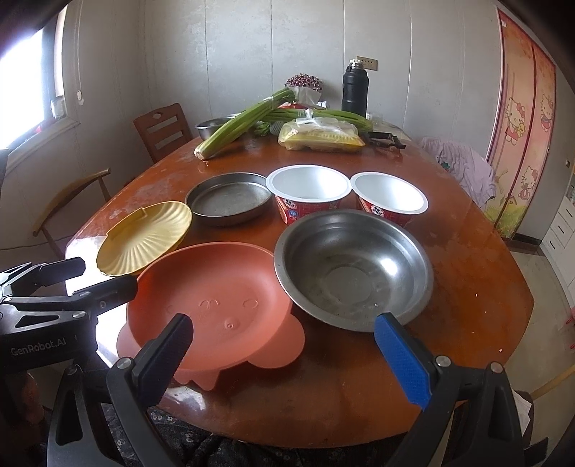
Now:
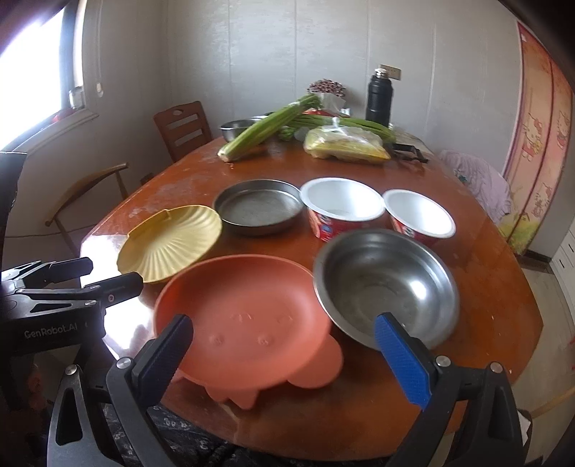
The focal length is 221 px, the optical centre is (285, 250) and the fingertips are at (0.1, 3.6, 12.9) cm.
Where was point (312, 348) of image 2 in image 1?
[274, 329]
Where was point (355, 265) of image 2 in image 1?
[321, 247]
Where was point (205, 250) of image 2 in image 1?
[175, 242]
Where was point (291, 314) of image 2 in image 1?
[256, 298]
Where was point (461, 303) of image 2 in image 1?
[438, 280]
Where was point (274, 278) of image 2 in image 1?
[240, 263]
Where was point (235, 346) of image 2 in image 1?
[201, 331]
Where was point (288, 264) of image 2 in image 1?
[252, 249]
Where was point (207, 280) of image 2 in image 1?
[175, 270]
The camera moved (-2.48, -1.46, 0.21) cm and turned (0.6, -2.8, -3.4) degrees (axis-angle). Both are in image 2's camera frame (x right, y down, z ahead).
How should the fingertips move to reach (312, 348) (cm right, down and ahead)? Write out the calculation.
Match in image 1: (274, 329)
Lens distortion: too large to triangulate
Depth by eye ~ 15.2 cm
Right of the camera ~ 2.1 cm
Down from the camera ~ 7.3 cm
Offset = (right, down, depth) - fingertips = (2.1, 7.3, 15.2) - (0.1, 3.6, 12.9) = (2.0, 3.7, 2.3) cm
Would closing now pinch that exact spot? no
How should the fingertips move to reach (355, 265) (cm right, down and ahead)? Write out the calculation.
Match in image 1: (321, 247)
Lens distortion: too large to triangulate
Depth by eye ~ 22.7 cm
Right of the camera ~ 7.6 cm
Down from the camera ~ 1.6 cm
Offset = (right, down, depth) - fingertips = (7.6, 1.6, 22.7) - (0.1, 3.6, 12.9) = (7.5, -2.0, 9.8) cm
Would closing now pinch that exact spot? no
